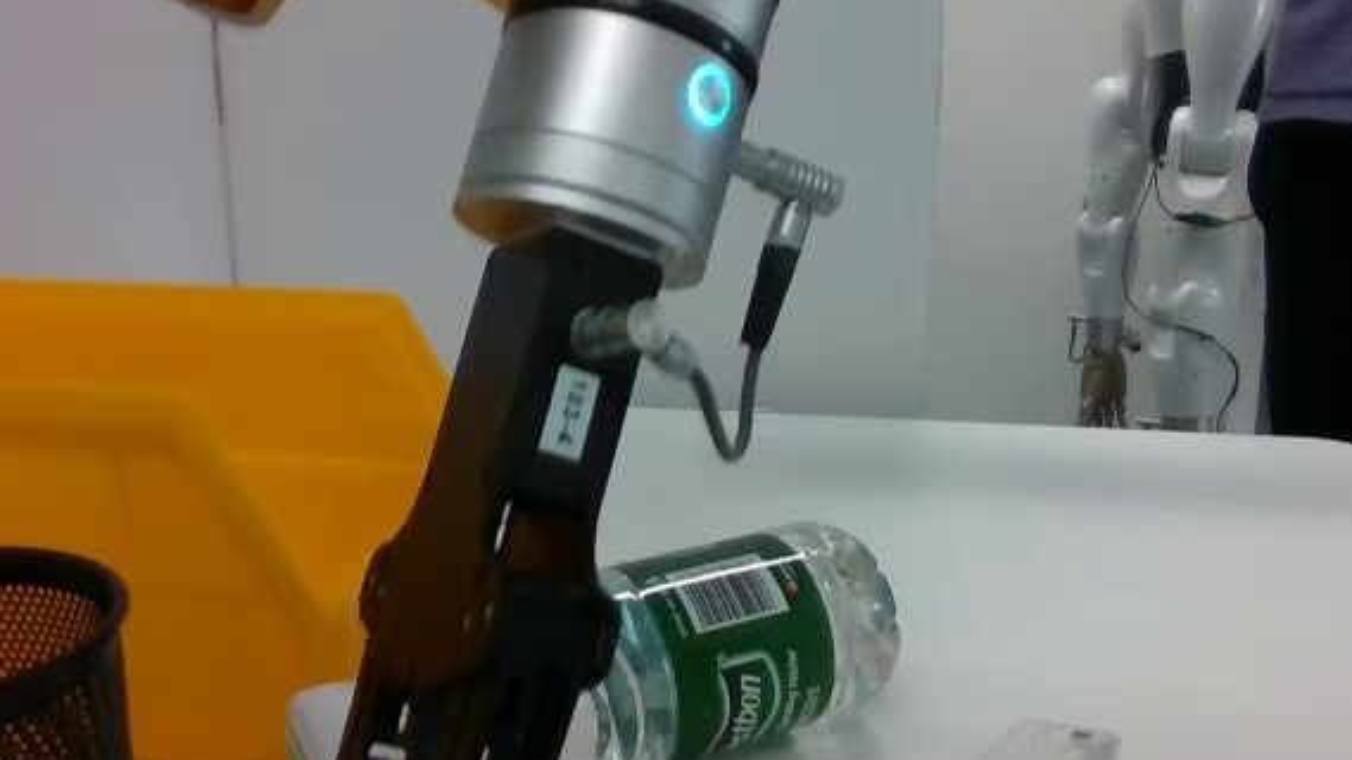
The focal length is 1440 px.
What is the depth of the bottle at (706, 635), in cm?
40.6
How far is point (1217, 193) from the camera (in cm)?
170.5
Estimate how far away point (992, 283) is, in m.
2.469
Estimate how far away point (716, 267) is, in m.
0.805
